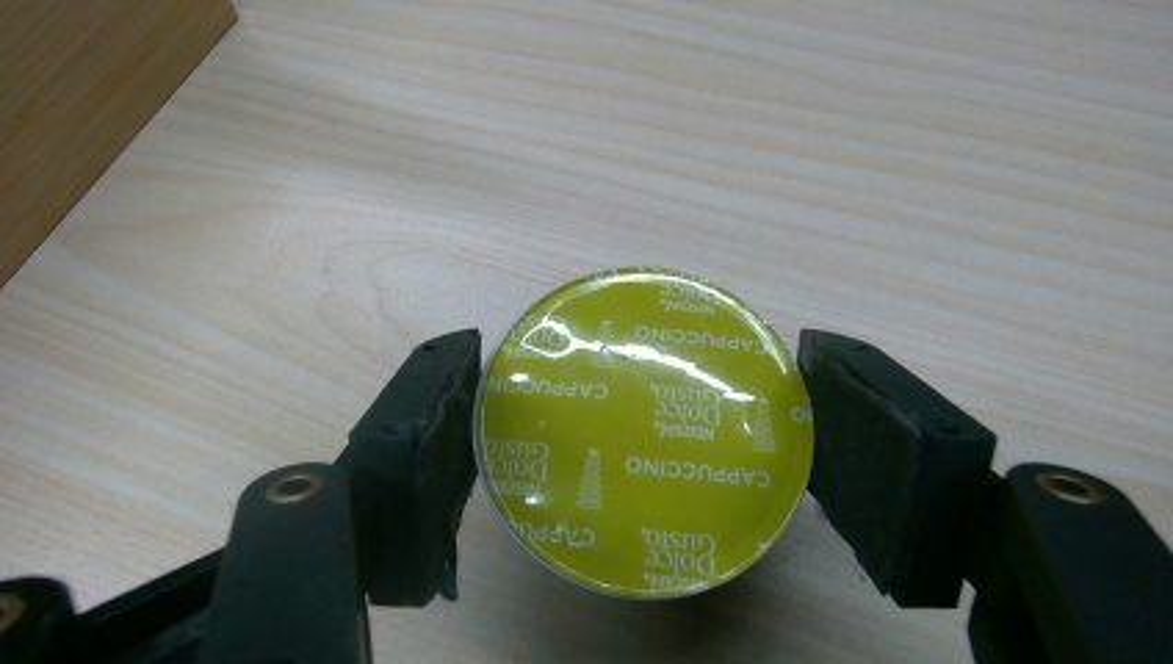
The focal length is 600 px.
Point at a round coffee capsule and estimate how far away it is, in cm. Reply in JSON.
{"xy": [645, 432], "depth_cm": 8.0}
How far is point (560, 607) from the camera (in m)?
0.113
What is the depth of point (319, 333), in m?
0.144
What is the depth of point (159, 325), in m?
0.147
